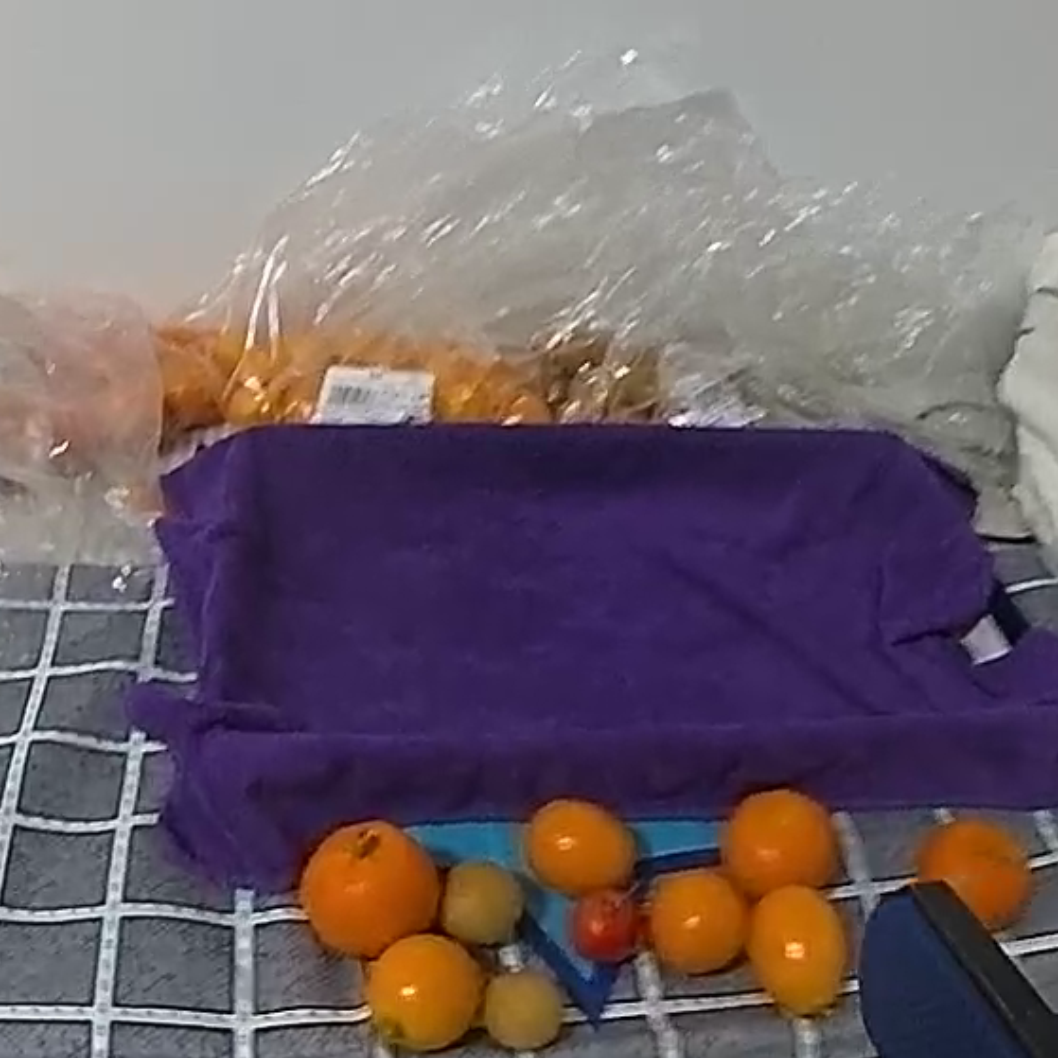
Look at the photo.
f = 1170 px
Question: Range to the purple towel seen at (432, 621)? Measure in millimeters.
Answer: 477

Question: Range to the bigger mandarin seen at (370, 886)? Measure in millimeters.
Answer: 334

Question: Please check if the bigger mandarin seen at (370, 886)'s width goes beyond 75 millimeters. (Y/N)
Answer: N.

